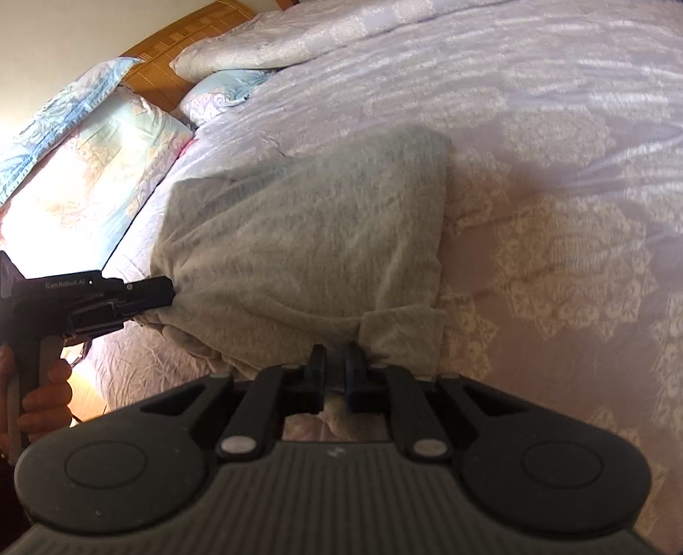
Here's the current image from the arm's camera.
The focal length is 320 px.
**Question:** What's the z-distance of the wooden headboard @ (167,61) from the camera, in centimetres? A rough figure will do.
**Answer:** 100

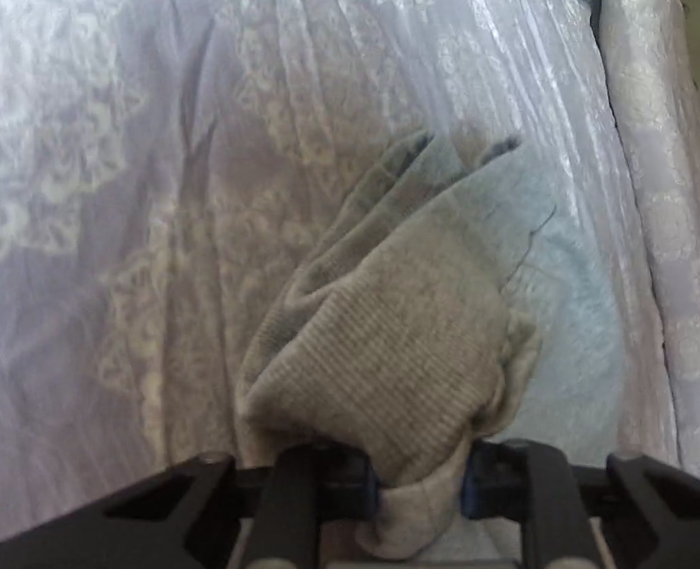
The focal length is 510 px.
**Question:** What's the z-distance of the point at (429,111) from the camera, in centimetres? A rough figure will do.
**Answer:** 23

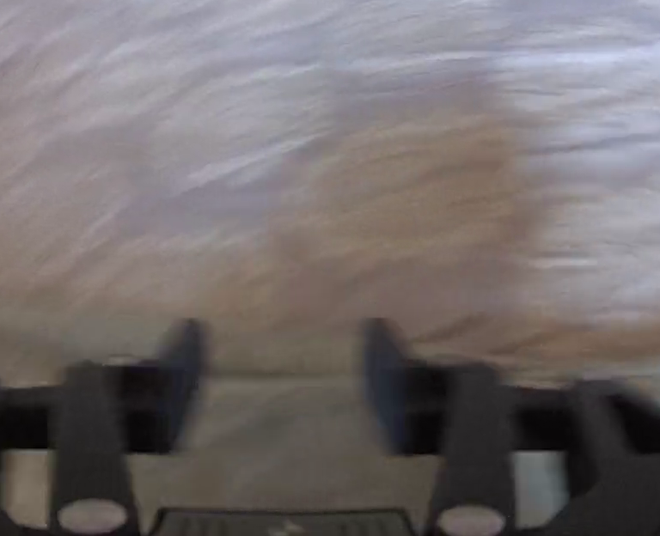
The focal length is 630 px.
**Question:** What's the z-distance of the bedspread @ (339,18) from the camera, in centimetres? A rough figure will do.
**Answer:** 41

